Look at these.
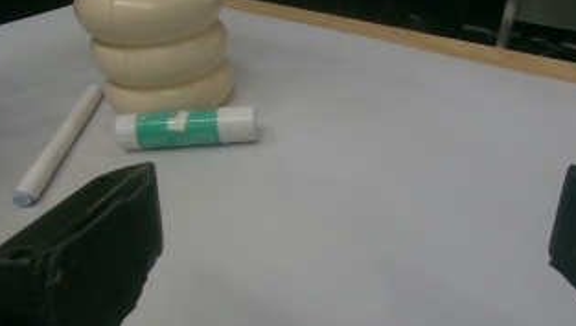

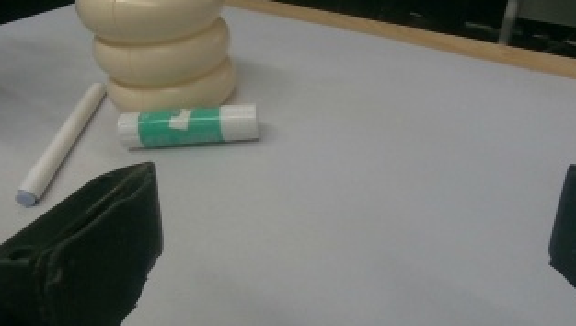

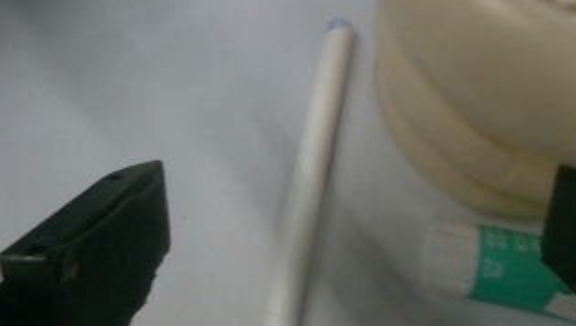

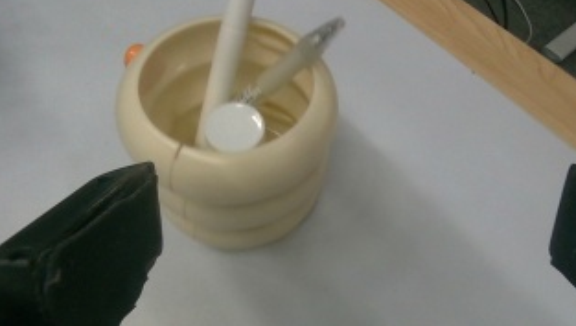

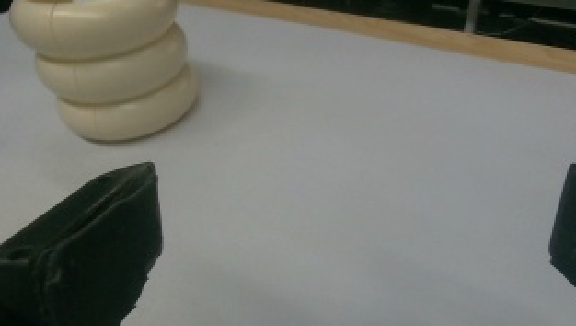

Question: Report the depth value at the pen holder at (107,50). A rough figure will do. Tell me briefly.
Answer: Approximately 10 inches.

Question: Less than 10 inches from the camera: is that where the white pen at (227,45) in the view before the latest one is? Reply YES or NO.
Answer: YES.

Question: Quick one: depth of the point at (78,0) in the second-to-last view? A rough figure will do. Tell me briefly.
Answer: Its depth is about 13 inches.

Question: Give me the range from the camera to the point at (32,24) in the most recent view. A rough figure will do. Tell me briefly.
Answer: It's 10 inches away.

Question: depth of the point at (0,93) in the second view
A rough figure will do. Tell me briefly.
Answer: Looks like 15 inches.

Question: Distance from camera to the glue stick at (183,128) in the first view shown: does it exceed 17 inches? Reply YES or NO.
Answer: NO.

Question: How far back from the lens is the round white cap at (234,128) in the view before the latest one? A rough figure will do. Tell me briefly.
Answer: Looks like 7 inches.

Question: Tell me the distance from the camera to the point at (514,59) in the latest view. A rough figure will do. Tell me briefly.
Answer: Roughly 15 inches.

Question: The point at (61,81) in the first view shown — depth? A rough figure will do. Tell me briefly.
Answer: Looks like 16 inches.

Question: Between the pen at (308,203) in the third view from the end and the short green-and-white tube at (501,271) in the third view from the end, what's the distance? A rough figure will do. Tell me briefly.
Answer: About 3 inches, straight-line.

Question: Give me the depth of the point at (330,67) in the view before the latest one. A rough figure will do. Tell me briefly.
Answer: Its depth is about 13 inches.

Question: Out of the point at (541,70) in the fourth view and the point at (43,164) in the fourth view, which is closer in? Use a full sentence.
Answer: The point at (43,164) in the fourth view is nearer the lens.

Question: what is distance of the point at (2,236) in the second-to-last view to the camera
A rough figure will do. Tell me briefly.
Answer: It's 10 inches away.

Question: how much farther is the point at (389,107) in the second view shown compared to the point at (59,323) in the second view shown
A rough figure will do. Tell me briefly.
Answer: Approximately 10 inches.

